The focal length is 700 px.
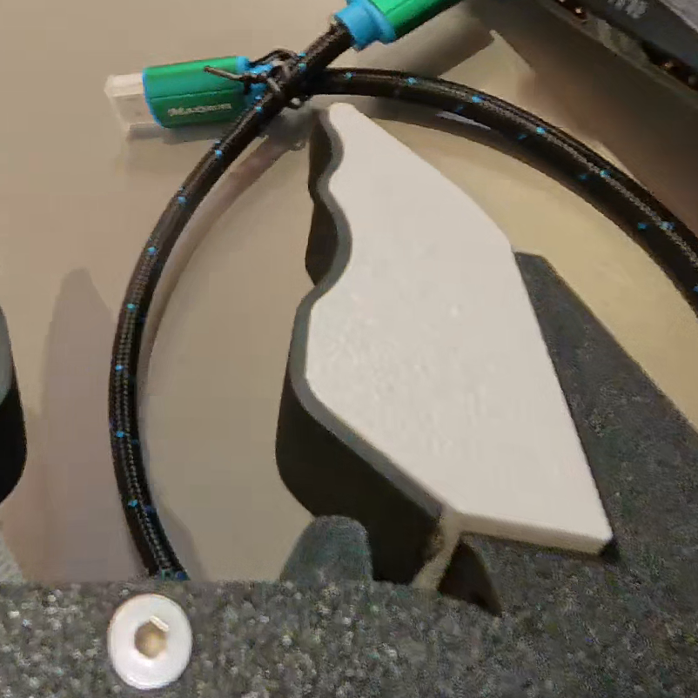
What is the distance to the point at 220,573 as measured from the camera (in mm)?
156

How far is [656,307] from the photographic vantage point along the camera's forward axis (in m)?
0.15

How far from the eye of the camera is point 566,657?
66mm

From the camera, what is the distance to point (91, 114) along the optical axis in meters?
0.18

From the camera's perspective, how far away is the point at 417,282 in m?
0.09

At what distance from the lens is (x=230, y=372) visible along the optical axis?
16.3 cm
